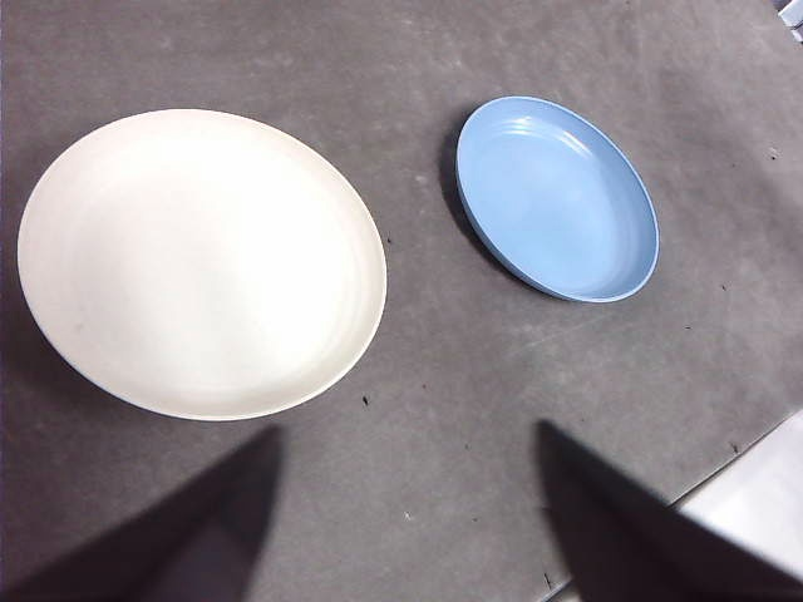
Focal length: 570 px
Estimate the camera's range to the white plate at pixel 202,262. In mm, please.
about 349mm
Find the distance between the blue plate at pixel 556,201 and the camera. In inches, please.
about 19.7in
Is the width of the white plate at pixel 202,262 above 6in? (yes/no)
yes
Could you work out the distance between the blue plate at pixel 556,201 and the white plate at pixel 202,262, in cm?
about 30.4cm
